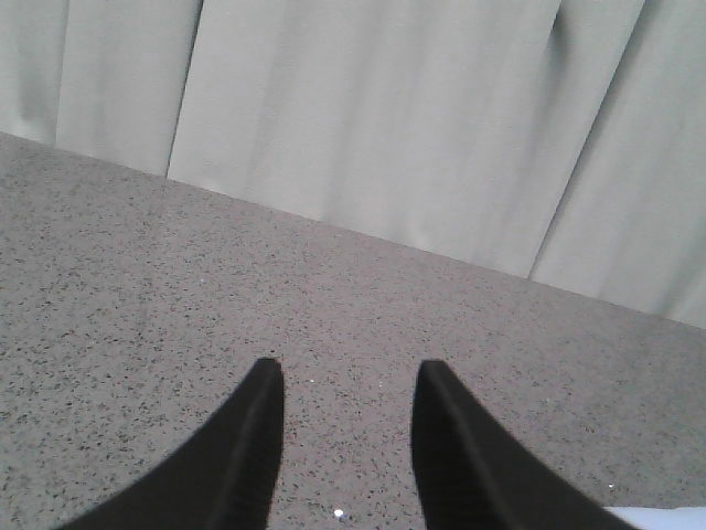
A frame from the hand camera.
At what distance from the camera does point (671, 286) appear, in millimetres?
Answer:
680 mm
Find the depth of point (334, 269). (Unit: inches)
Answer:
20.7 in
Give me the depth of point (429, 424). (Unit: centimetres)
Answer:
9.9 cm
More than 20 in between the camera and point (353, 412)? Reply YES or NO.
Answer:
NO
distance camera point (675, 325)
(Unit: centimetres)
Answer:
66.7 cm
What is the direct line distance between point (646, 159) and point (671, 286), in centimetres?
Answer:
17.9 cm
